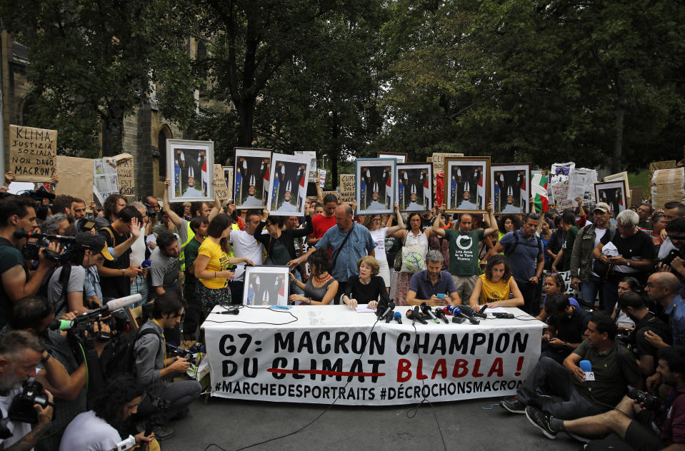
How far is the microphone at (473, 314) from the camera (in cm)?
560.5
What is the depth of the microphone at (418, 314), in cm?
542.6
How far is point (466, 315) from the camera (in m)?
5.535
